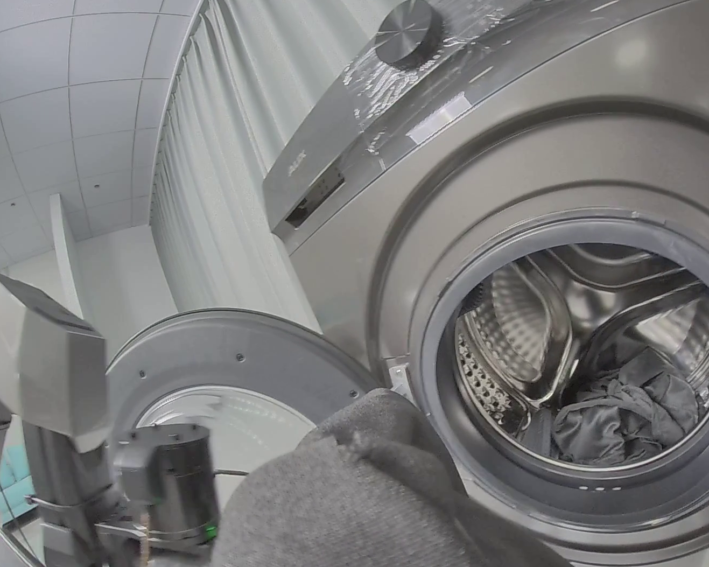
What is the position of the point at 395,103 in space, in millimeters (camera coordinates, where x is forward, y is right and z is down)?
(205, 31, -147)

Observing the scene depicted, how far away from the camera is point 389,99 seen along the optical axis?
0.207 meters

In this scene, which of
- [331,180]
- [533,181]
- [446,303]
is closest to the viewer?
[533,181]

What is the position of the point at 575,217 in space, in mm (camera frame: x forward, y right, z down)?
(149, 142, -46)

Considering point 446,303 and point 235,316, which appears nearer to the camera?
point 446,303

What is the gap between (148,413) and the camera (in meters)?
0.269

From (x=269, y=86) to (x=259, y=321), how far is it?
1.251 metres

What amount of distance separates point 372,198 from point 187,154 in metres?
2.366

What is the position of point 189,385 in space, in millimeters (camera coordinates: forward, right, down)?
(279, -189, 111)

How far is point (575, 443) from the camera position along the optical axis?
28.2cm

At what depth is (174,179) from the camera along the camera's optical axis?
7.665 ft

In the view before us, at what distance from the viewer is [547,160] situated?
15.4cm

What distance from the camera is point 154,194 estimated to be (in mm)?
3127

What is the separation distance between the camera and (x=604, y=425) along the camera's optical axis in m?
0.253

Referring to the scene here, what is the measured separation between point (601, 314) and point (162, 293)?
4.202 m

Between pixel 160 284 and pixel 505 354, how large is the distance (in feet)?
13.417

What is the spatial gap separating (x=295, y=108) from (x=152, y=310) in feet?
11.004

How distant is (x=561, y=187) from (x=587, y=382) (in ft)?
1.442

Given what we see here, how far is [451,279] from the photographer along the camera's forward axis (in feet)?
0.749

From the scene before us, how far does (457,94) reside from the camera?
17.2 centimetres

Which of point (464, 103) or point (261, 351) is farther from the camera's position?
point (261, 351)

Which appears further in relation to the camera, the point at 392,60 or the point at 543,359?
the point at 543,359

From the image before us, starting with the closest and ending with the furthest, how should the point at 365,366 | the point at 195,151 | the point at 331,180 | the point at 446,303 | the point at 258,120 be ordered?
the point at 446,303 → the point at 331,180 → the point at 365,366 → the point at 258,120 → the point at 195,151
